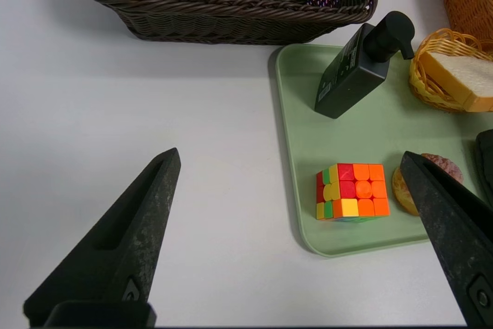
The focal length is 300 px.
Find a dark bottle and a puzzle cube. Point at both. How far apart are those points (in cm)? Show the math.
Dark bottle: at (356, 72), depth ≈ 28.9 cm
Puzzle cube: at (351, 194), depth ≈ 29.8 cm
Difference across the image ≈ 12.0 cm
Depth difference = 29.8 - 28.9 = 0.9 cm
Straight-line distance = √(difference across the image² + depth difference²) = √(12.0² + 0.9²) = 12.0 cm
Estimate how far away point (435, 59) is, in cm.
38.8
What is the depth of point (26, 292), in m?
0.26
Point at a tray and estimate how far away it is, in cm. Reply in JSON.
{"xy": [390, 125], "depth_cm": 40.5}
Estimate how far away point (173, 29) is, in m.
0.32
